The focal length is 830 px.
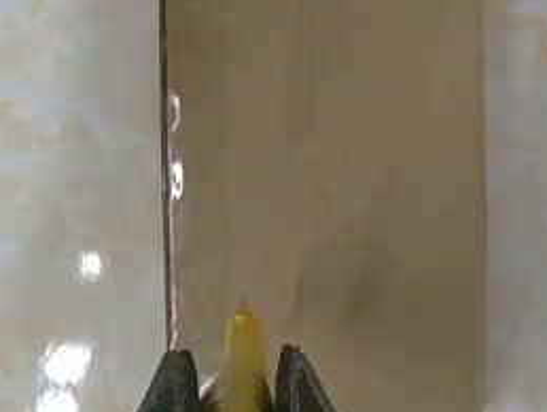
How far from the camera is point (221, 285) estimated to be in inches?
9.90

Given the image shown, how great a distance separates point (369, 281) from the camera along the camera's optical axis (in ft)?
0.765

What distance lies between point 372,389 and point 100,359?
0.408 ft

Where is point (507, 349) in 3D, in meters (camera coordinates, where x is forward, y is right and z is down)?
(0.273, 0.078, 0.048)

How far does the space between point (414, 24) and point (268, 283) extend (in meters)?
0.083

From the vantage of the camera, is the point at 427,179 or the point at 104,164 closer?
the point at 427,179

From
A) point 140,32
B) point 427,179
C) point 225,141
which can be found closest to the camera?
point 427,179

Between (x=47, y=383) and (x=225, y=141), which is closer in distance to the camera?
(x=225, y=141)

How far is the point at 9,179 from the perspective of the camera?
0.325 m

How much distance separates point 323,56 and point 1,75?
0.148 meters

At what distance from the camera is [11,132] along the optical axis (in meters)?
0.324

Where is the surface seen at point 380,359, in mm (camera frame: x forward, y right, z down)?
(233, 30, 44)

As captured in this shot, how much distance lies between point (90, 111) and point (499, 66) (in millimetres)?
148

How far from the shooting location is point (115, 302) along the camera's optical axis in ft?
1.026

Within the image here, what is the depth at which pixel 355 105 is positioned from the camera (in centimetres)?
23.4

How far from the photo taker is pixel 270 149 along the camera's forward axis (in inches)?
9.57

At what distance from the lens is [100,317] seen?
0.315 meters

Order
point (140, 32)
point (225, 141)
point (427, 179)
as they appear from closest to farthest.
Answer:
point (427, 179) → point (225, 141) → point (140, 32)

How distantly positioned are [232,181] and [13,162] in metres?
0.117

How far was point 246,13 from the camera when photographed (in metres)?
0.244

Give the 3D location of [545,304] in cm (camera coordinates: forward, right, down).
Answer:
(26.9, 8.9, 3.2)

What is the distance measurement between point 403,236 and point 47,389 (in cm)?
16.7
